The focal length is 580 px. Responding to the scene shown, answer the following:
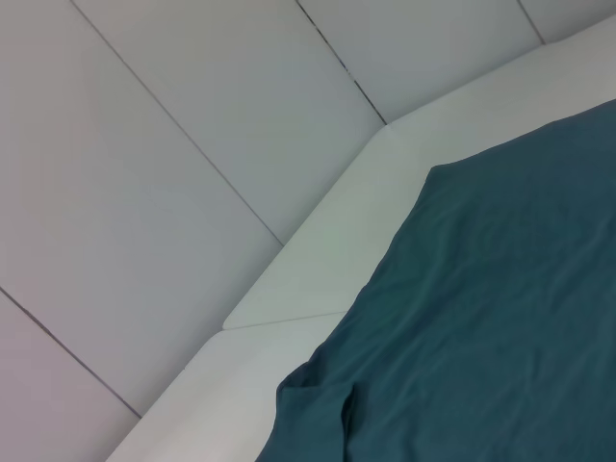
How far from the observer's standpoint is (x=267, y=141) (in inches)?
43.00

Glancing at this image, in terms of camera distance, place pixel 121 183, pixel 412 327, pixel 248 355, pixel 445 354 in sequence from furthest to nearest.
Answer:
pixel 121 183 → pixel 248 355 → pixel 412 327 → pixel 445 354

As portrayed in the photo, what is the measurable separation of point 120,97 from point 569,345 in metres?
0.774

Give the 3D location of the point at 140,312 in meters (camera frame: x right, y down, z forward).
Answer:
(-0.274, 0.125, 0.928)

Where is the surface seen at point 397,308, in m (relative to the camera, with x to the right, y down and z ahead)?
(0.086, 0.076, 0.589)

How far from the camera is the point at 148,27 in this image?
0.965 meters

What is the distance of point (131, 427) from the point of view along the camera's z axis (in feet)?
2.963

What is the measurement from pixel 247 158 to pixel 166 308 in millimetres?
307

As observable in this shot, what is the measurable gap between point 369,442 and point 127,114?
0.689 metres

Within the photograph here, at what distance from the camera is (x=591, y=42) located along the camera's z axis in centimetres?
82.1

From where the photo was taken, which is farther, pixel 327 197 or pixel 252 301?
pixel 327 197

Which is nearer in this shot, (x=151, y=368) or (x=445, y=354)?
(x=445, y=354)

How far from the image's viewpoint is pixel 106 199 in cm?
91.1

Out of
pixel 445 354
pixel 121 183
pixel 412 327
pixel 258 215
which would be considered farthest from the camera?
pixel 258 215

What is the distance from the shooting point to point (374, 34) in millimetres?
1113

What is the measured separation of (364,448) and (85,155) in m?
0.654

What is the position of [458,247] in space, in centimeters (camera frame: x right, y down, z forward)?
(15.0, 1.5, 60.4)

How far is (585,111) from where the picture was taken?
2.151 ft

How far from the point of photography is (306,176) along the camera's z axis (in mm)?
1140

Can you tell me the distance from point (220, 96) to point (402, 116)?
38.4cm

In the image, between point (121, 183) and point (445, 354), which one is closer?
point (445, 354)

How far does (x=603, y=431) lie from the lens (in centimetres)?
32.8

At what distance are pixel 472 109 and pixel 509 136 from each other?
0.199 m
